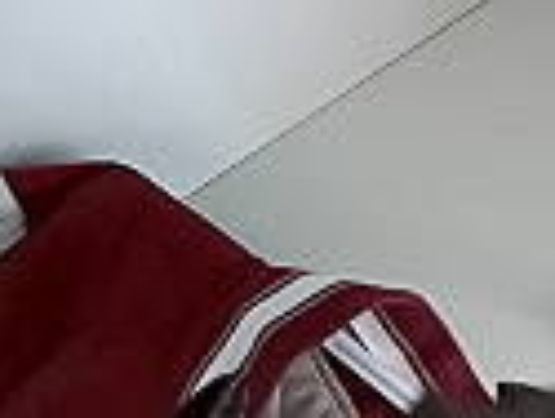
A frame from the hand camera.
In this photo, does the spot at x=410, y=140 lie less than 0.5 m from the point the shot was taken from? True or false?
True
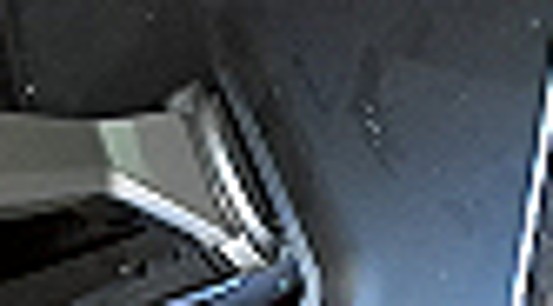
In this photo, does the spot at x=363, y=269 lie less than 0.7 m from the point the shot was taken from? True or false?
True
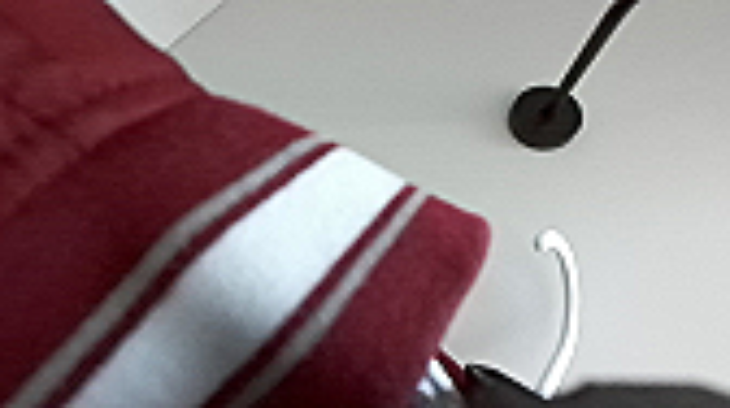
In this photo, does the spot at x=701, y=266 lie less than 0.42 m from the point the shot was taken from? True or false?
True
